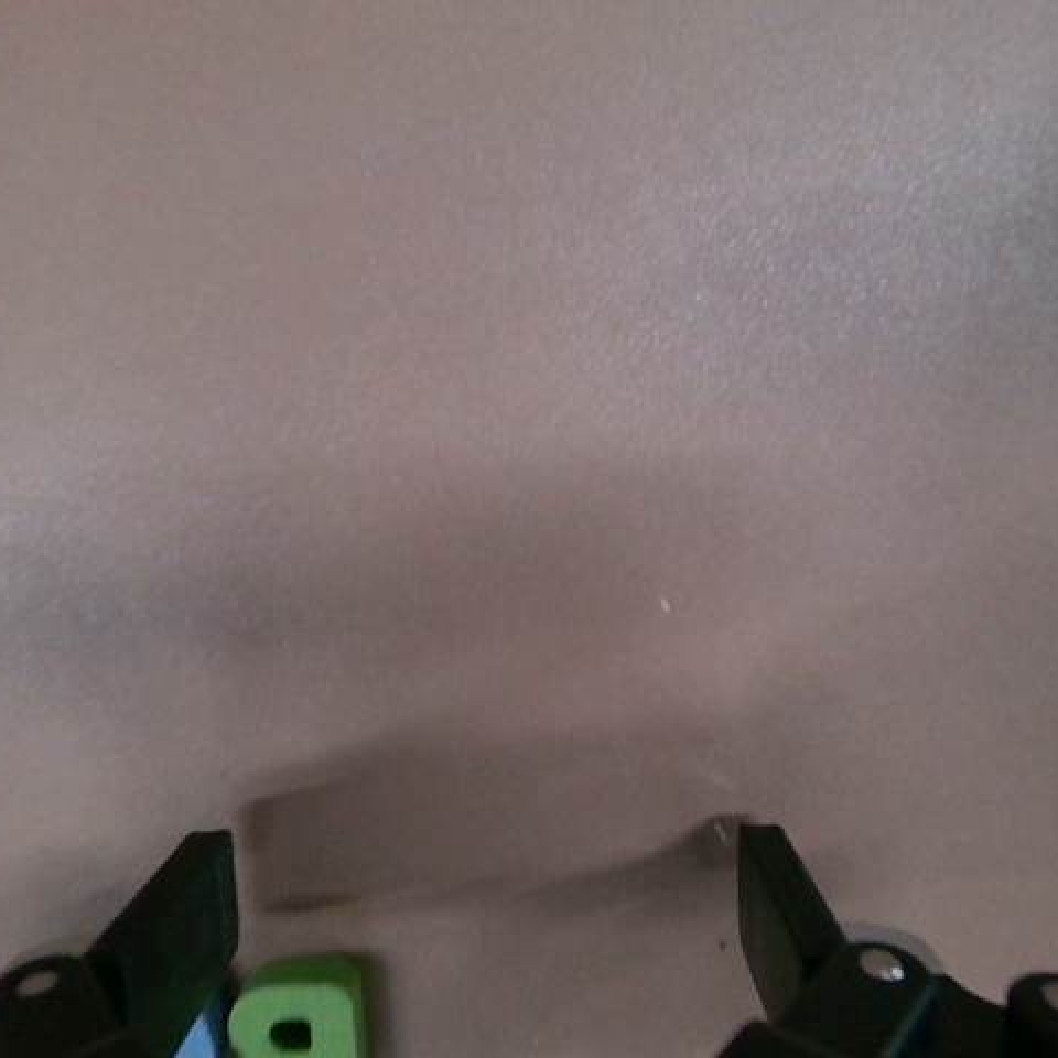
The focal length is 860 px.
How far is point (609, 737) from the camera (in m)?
0.149
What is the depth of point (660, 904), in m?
0.152
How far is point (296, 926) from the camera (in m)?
0.154
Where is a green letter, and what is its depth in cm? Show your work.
Position in the image: (300, 1008)
Edges: (232, 1006), (364, 1006)
Apparent span = 364 - 232 = 132 px
Real span ≈ 2.3 cm
Depth = focal length * real span / apparent span = 860 * 2.3 / 132 = 15.0 cm
